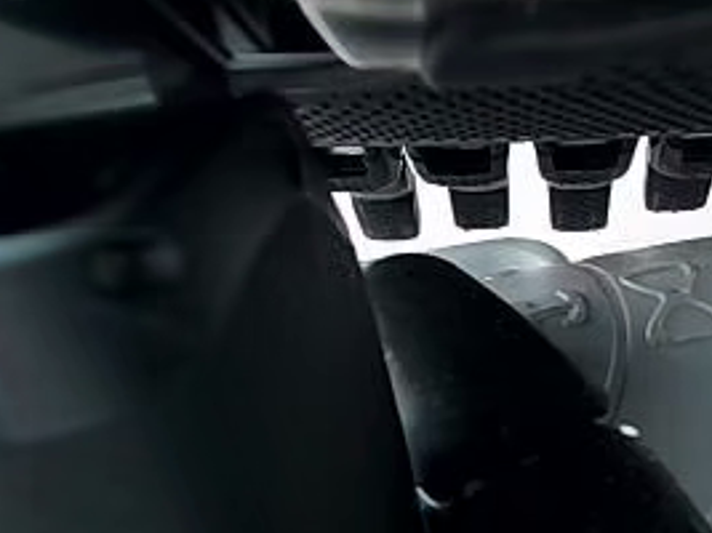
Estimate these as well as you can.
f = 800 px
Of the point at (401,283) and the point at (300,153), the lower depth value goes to the point at (300,153).
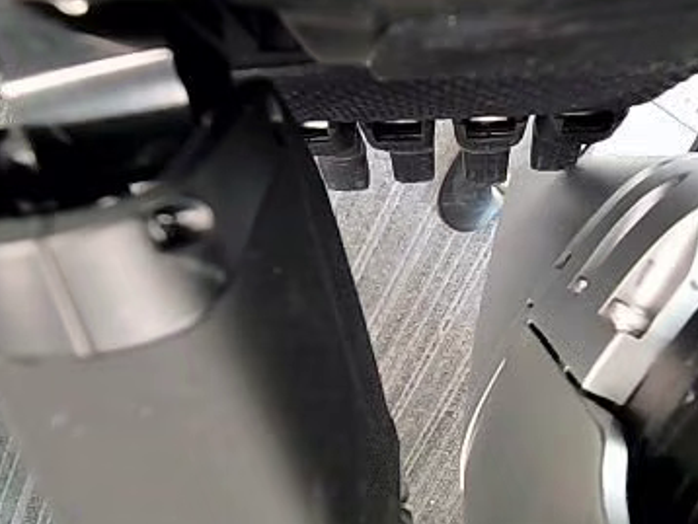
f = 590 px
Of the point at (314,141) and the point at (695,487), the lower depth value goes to the point at (695,487).
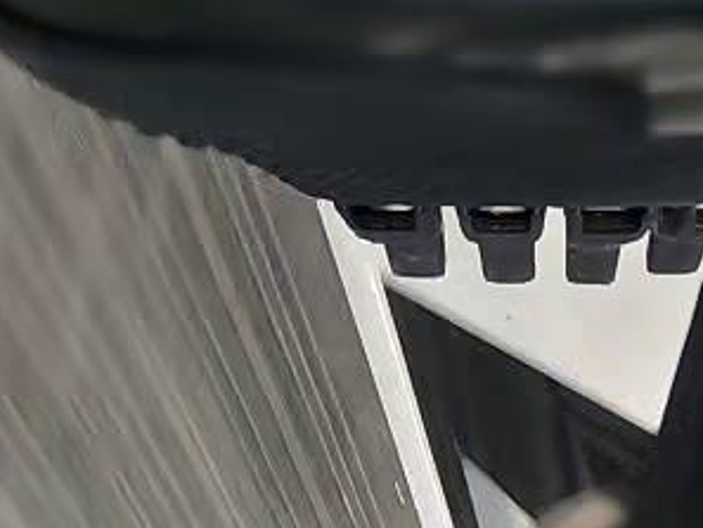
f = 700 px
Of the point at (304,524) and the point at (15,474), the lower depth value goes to the point at (15,474).
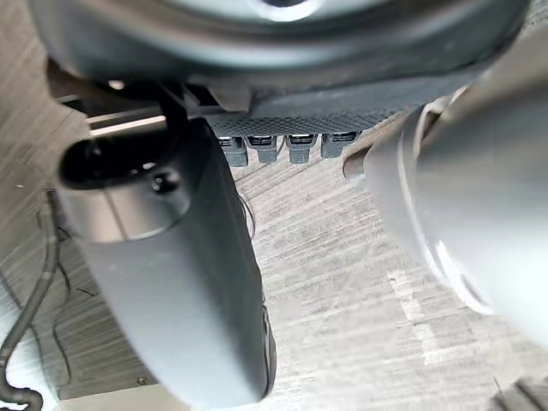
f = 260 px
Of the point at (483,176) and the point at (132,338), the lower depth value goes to the point at (132,338).
